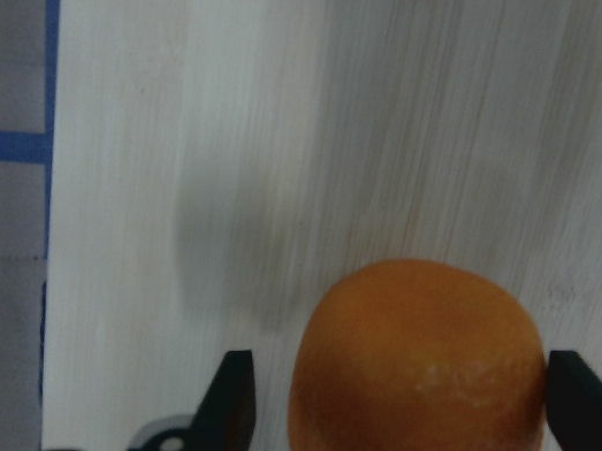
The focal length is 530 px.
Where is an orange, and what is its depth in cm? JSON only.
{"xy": [421, 358], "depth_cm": 12.6}
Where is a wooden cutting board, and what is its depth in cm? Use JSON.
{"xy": [311, 89], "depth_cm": 16.2}
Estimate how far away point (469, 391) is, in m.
0.127
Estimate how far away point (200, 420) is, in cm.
11.4
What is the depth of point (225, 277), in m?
0.173
